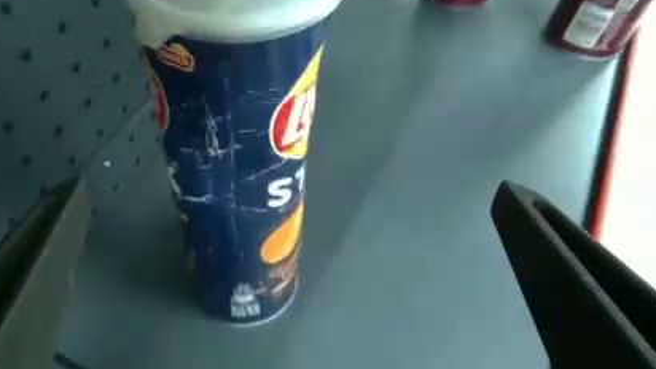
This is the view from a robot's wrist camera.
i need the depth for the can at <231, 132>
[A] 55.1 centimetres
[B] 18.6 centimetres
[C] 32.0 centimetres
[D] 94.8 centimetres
[B]
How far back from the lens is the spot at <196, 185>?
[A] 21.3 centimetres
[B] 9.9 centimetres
[A]
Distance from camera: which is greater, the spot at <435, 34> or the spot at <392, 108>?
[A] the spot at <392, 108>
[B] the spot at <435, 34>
[B]
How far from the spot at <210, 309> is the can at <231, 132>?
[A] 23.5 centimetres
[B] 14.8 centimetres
[B]
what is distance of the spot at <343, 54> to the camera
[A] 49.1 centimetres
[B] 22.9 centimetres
[A]
